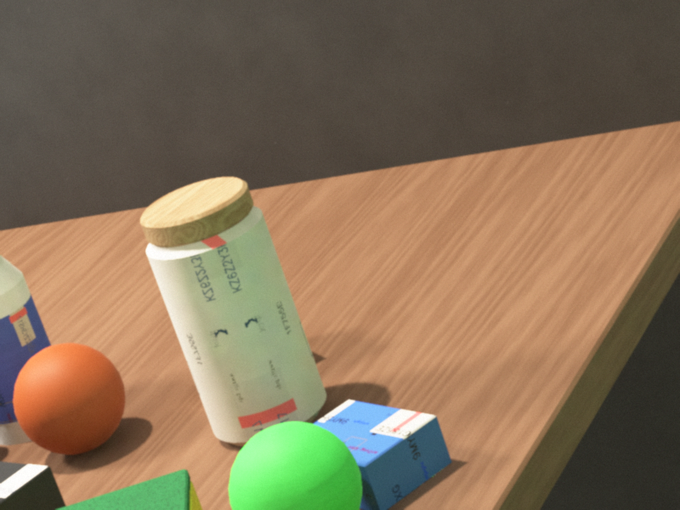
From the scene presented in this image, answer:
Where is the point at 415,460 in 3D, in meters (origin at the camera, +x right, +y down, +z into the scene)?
(0.039, 0.106, 1.146)

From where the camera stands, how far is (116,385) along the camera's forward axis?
1.31 m

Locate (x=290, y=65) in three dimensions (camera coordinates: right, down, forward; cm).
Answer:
(-3.7, -14.0, 164.7)

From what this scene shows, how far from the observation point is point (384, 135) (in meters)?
1.64

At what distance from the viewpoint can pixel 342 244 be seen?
153.0cm

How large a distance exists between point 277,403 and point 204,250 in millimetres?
100

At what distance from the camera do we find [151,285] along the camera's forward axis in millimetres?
1578

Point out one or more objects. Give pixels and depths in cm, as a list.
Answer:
- jar (232, 308): 122.7 cm

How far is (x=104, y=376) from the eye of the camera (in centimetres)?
130.9

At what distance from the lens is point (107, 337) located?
150.6 cm

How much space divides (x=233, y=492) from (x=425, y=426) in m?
0.11

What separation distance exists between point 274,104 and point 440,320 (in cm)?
37.1

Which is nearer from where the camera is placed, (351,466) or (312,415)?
(351,466)

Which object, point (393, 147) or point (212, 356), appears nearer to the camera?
point (212, 356)

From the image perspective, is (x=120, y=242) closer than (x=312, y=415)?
No

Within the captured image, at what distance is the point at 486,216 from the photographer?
4.892ft

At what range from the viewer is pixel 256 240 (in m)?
1.23

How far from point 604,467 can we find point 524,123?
28.4 centimetres
